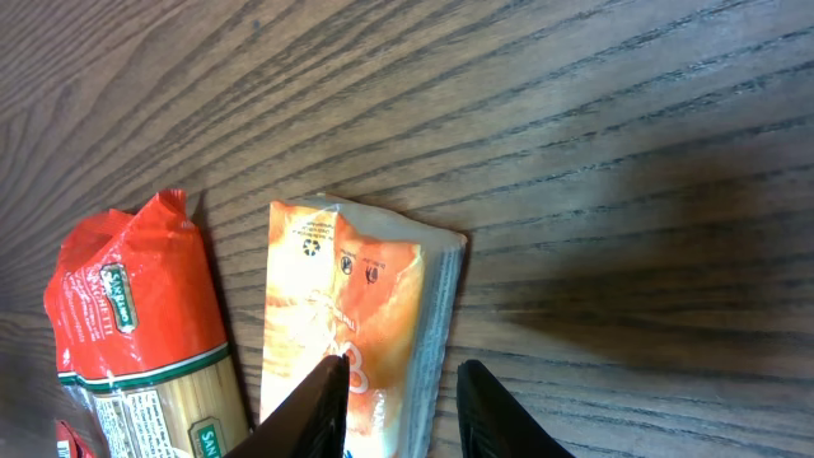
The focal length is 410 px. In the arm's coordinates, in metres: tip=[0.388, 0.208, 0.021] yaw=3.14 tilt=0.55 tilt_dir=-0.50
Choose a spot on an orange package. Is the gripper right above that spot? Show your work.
Orange package: at (360, 281)
Spot straight below the gripper: (419, 362)
Error right in the image ≈ -0.014 m
Error up in the image ≈ 0.020 m
Image right, in the arm's axes = (cos(yaw), sin(yaw)) = (cos(3.14), sin(3.14)) = (-1.000, 0.002)
Image up, in the arm's axes = (-sin(yaw), cos(yaw)) = (-0.002, -1.000)
Move = error right × image right + error up × image up = -0.014 × (-1.000, 0.002) + 0.020 × (-0.002, -1.000) = (0.014, -0.020) m
New position = tip + move = (0.388, 0.208) + (0.014, -0.020) = (0.402, 0.188) m
Distance to move = √(0.014² + (-0.020)²) = 0.024 m
Lined up (within 0.02 m)? 0.024 ≥ 0.02, so no
